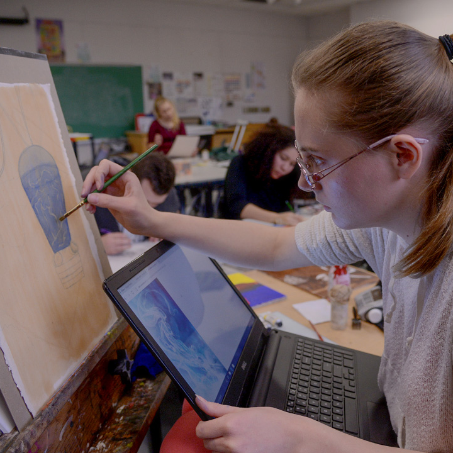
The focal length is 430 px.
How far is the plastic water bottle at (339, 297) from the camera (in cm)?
121.7
